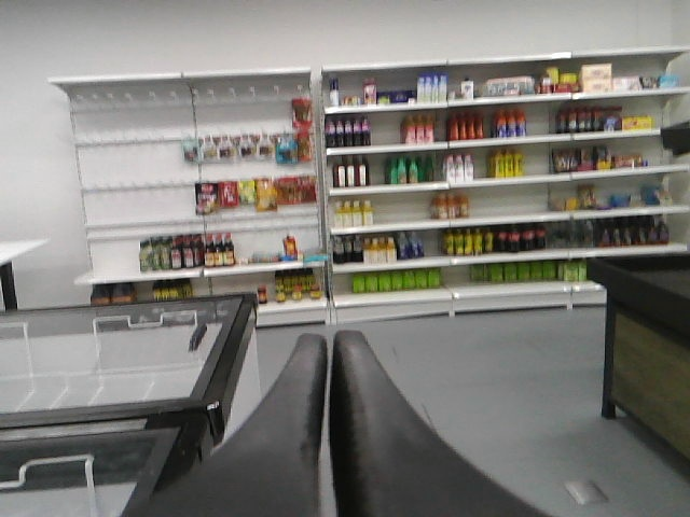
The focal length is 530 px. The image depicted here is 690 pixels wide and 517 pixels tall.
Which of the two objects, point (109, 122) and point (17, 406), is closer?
point (17, 406)

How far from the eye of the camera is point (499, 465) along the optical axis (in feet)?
7.256

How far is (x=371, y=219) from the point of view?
4061mm

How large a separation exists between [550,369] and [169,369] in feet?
8.244

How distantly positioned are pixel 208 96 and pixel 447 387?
2774 millimetres

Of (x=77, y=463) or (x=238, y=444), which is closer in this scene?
(x=238, y=444)

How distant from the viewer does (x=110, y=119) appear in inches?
163.94

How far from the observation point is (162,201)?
4290mm

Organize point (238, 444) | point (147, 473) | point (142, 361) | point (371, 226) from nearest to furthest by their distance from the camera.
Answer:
point (238, 444), point (147, 473), point (142, 361), point (371, 226)

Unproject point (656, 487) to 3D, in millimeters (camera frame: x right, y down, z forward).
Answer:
(1209, 945, 2007)

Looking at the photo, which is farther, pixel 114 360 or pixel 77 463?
pixel 114 360

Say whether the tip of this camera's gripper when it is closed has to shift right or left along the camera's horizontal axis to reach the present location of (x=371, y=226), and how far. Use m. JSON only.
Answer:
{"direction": "right", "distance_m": 0.295}

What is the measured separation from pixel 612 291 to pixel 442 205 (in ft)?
6.555

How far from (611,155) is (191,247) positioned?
3401mm

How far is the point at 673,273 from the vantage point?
2396mm

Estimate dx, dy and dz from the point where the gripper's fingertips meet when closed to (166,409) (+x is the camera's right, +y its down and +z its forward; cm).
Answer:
(-31.8, 30.5, 90.8)

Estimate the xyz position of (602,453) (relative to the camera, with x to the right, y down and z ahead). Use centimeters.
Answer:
(112.3, 91.4, 224.8)

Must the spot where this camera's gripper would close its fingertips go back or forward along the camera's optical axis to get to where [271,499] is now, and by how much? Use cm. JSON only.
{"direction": "back", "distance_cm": 6.0}

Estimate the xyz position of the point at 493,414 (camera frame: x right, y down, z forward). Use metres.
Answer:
(0.785, 0.877, 2.631)

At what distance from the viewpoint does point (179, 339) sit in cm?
144.3

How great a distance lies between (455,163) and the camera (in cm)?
413.0

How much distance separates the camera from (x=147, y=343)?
4.738ft

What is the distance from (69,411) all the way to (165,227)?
133.87 inches

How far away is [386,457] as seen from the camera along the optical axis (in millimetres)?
72

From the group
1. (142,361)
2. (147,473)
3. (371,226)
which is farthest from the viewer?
(371,226)

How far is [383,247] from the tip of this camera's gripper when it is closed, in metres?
4.014
